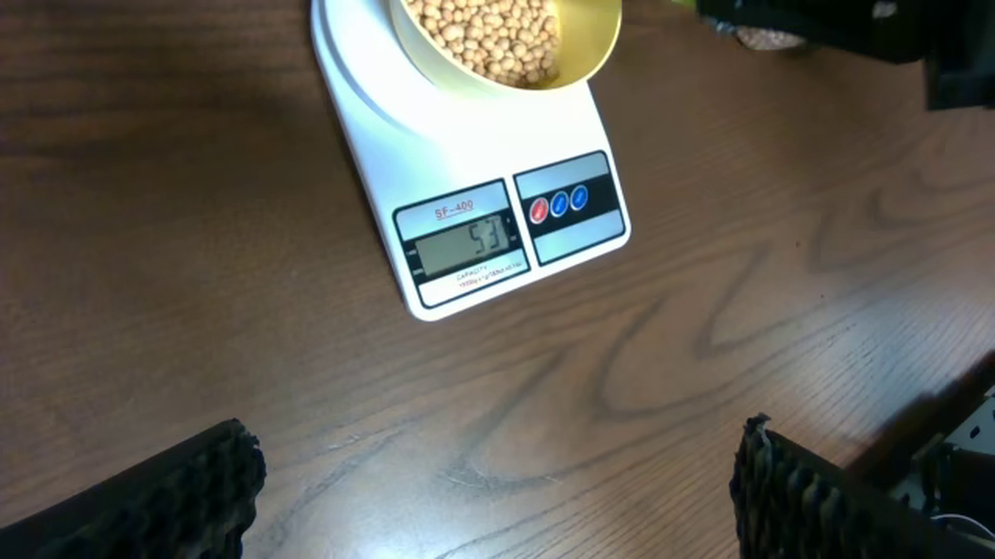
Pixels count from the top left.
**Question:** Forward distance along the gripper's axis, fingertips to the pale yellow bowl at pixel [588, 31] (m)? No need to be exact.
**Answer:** 0.23

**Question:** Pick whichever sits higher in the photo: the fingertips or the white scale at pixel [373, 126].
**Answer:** the white scale at pixel [373, 126]

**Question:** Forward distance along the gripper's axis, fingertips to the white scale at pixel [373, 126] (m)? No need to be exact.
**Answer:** 0.20

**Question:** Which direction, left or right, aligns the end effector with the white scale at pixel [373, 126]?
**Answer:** left

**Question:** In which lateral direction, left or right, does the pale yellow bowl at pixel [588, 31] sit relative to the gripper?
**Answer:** right

